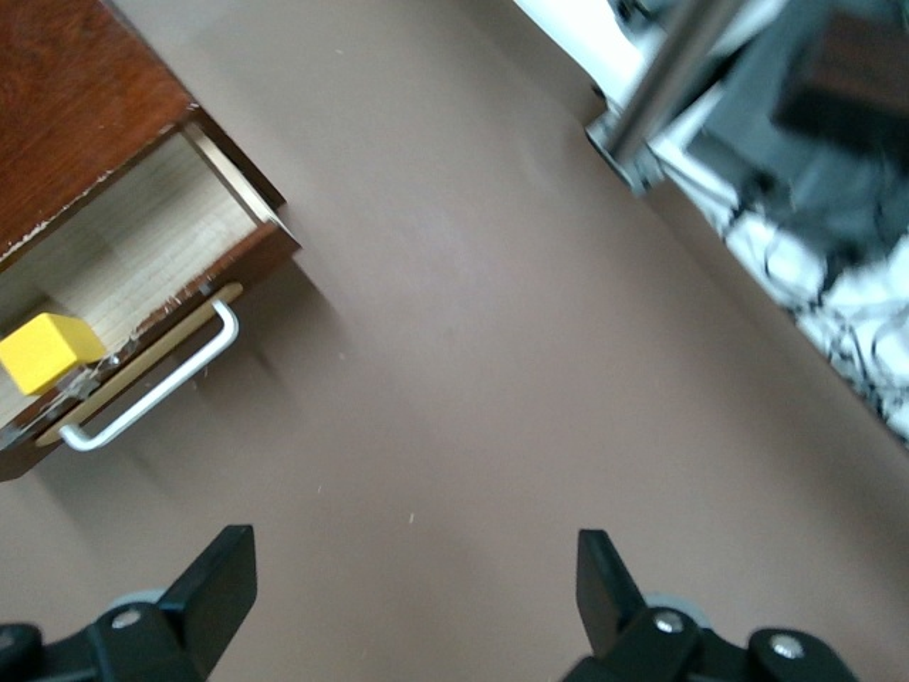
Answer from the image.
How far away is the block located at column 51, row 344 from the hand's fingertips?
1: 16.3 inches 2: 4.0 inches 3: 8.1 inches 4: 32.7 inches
1
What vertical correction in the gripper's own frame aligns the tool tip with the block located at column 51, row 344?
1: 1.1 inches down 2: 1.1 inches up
2
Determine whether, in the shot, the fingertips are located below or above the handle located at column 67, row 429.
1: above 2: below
2
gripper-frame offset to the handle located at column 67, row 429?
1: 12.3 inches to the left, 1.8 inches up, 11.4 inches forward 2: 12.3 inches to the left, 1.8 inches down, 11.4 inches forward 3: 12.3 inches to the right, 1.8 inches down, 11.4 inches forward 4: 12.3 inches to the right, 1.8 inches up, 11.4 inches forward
2
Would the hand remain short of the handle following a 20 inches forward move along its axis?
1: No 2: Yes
1
